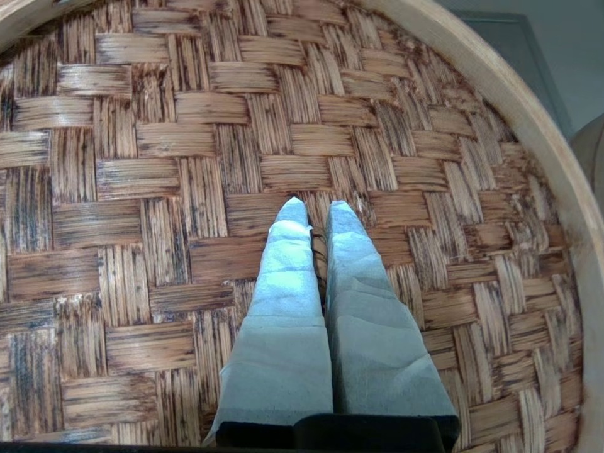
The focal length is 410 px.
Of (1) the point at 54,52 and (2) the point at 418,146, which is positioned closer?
(1) the point at 54,52

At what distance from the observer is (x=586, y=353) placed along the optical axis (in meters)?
0.164

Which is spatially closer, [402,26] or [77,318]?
[77,318]

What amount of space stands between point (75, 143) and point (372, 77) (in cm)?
11.1

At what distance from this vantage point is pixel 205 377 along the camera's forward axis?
4.43 inches

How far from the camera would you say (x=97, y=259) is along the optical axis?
112mm

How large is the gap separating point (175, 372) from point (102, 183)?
2.33 inches

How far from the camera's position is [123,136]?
0.125 metres

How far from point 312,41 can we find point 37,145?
0.104 metres

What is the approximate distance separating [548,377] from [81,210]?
0.173 m

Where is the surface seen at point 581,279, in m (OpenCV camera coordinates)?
(0.113, 0.022, 0.171)

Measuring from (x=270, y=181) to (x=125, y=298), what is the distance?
5.9 cm

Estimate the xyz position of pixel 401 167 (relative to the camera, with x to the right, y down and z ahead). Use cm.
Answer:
(3.7, -2.2, 15.7)

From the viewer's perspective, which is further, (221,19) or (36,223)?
(221,19)

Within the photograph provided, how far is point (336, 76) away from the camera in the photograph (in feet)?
0.521

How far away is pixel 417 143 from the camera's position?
162 mm

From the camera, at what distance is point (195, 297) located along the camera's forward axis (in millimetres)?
118

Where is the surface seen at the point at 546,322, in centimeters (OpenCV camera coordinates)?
(9.4, 3.7, 16.2)

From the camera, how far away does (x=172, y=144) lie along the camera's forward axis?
0.129 meters

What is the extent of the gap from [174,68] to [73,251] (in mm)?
70

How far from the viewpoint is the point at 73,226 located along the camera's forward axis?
0.370 feet
